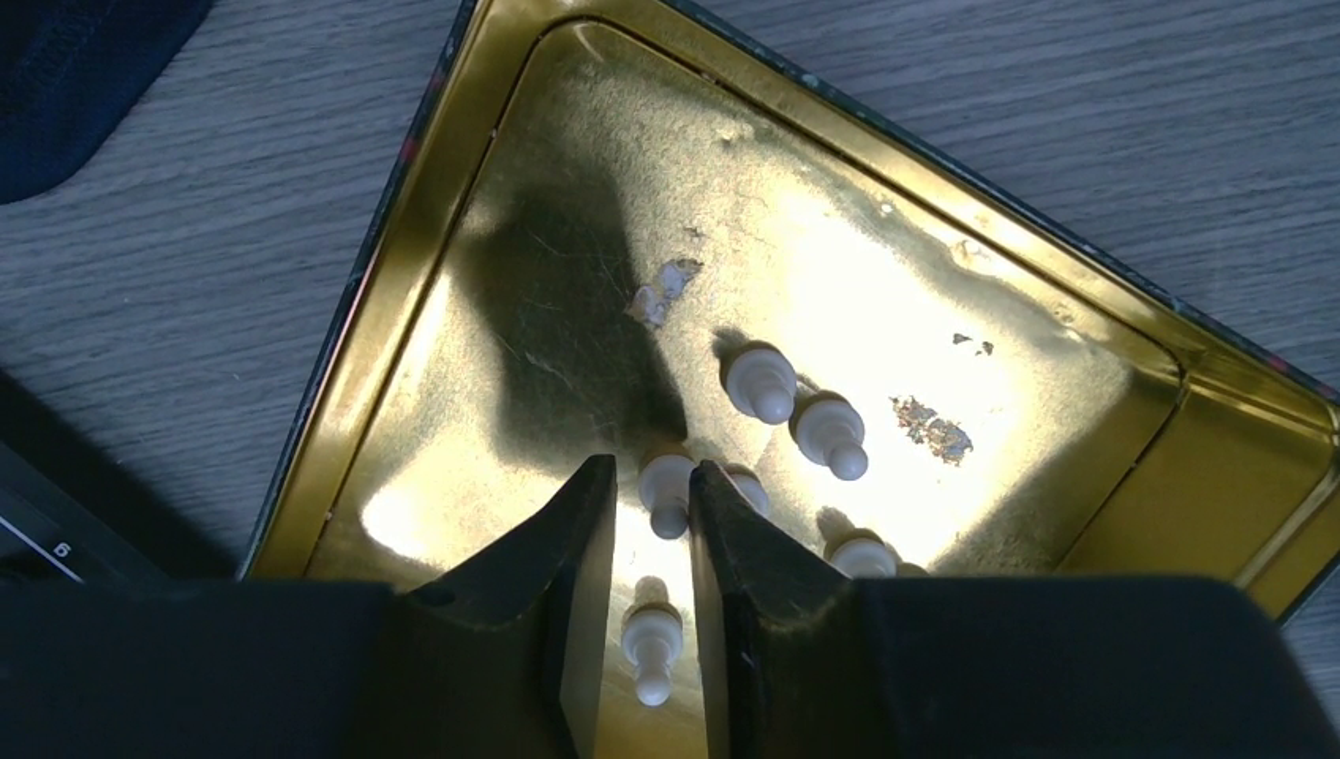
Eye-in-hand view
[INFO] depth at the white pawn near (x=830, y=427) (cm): 15.5
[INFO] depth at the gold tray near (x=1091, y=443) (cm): 16.4
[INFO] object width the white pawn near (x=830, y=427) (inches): 0.6
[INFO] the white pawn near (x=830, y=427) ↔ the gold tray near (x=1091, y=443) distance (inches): 2.6
